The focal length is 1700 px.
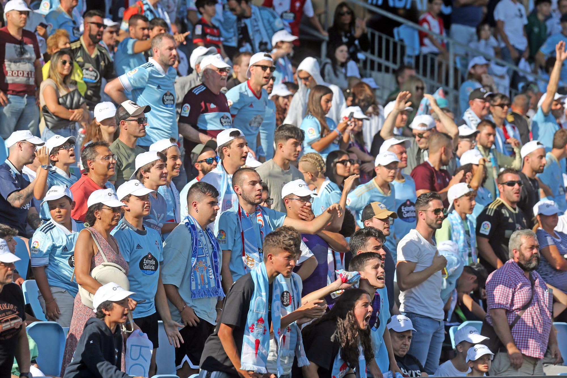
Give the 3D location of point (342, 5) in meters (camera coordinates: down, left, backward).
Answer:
(-2.91, -0.94, -26.94)

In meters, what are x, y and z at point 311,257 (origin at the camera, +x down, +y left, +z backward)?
(0.52, -0.22, -12.97)

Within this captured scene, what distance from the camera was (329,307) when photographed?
1309 centimetres

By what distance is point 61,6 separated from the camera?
69.4 ft

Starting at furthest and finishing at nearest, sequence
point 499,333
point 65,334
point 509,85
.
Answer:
point 509,85 → point 499,333 → point 65,334

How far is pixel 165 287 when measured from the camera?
1249 cm

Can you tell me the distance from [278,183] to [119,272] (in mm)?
4380

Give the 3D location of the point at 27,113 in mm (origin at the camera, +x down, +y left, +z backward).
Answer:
(-821, 2761, -18344)

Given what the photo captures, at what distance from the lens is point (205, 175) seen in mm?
15094

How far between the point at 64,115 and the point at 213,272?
16.3 feet

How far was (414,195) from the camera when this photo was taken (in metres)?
17.6

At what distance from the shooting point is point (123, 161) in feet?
48.9

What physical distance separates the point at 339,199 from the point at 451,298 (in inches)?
60.7

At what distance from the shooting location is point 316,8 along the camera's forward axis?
29.6 meters

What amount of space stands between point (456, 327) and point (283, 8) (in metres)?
12.5

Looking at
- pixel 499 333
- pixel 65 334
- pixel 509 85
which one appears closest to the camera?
pixel 65 334

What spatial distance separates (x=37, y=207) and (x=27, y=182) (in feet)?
1.14

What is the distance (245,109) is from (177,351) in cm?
617

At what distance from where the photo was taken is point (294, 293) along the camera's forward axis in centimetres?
1141

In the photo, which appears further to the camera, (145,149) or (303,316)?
(145,149)

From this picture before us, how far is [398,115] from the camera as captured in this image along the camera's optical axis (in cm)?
2072

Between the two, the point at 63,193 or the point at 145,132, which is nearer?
the point at 63,193

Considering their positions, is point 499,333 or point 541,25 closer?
point 499,333
